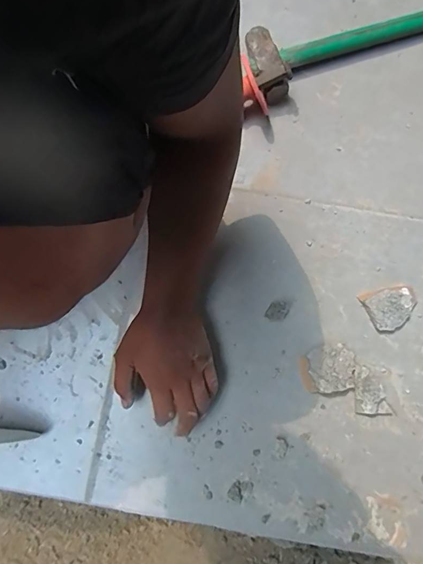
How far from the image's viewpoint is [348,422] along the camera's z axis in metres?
0.507

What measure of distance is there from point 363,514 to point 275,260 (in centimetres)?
31.4

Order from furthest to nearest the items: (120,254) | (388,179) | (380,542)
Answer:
(388,179) > (380,542) > (120,254)

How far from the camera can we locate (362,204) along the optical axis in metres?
0.537

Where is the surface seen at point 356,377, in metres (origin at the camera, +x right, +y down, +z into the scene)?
(0.173, 0.114, 0.500)

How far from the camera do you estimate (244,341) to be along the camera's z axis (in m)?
0.519

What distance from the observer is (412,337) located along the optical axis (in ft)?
1.691

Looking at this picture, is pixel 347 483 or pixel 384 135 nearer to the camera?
pixel 347 483

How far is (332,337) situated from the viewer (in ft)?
1.691

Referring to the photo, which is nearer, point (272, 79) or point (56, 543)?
point (272, 79)

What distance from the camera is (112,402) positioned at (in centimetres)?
52.3

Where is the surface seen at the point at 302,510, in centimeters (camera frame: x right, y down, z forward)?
(10.6, 26.3, 49.7)

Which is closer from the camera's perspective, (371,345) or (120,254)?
(120,254)

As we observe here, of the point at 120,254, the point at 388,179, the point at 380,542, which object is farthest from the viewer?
the point at 388,179

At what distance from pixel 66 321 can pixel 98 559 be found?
1.021ft

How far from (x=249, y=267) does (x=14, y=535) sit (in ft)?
1.529

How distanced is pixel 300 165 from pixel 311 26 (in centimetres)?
22.0

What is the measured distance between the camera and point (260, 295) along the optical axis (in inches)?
20.75

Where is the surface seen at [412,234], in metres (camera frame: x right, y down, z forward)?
(0.261, -0.062, 0.529)

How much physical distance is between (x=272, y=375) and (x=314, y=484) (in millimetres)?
132

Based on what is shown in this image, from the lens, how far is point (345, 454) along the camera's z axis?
503mm

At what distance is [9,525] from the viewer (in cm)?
59.4

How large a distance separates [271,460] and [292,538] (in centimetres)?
8.6
